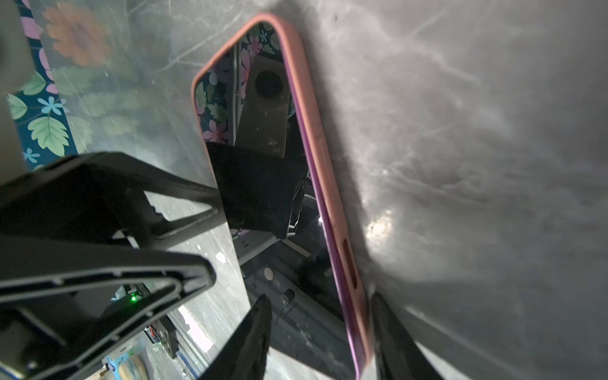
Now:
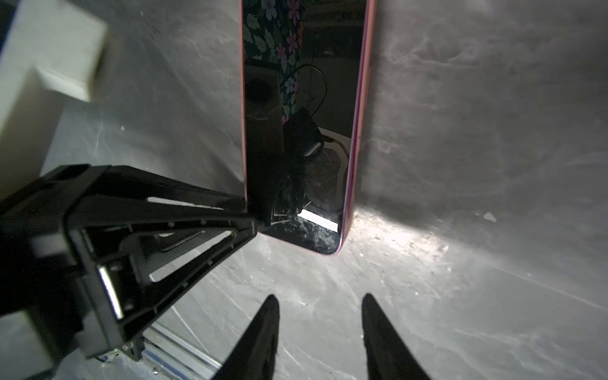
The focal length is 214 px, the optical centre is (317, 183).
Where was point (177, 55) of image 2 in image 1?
[178, 122]
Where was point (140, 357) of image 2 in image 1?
[174, 356]
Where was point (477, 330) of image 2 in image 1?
out of view
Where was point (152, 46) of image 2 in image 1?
[162, 111]
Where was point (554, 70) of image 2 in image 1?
out of view
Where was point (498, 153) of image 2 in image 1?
[519, 327]
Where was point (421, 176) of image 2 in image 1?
[408, 313]
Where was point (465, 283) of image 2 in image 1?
out of view
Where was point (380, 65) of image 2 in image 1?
[355, 172]
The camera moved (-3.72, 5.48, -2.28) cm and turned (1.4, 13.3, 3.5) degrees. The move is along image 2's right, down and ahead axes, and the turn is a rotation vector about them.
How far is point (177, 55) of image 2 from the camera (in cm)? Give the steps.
Match in image 1: (178, 122)
Lens distortion: small, but non-square pixels can throw off triangulation
Estimated depth ~ 15.2 cm
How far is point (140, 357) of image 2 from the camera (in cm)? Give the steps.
Match in image 1: (174, 356)
Lens distortion: small, but non-square pixels can throw off triangulation
Estimated depth ~ 30.0 cm
